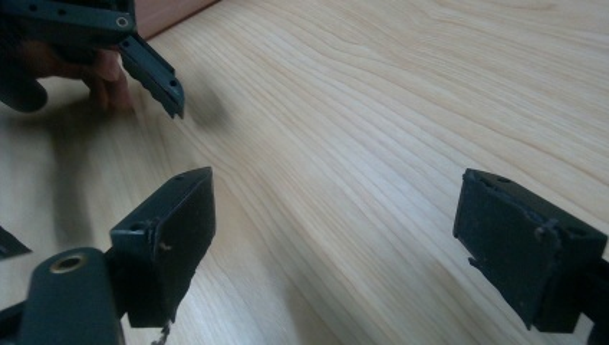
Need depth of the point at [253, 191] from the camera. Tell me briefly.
Roughly 6.1 in.
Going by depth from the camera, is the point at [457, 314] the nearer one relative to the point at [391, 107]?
yes
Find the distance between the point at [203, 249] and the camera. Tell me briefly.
Looks like 3.3 in.
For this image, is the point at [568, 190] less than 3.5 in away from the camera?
no
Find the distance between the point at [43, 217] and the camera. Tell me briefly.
Roughly 6.9 in.
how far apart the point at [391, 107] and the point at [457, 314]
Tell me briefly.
About 4.0 in.
